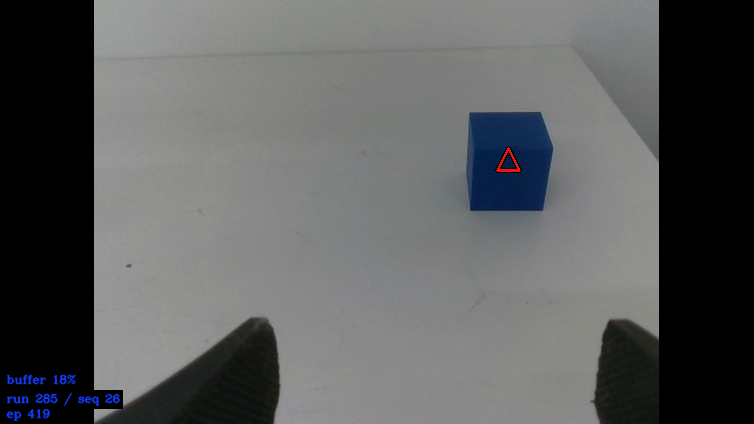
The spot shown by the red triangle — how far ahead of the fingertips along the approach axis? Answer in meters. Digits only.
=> 0.236
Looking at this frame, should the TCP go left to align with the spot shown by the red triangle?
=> nope
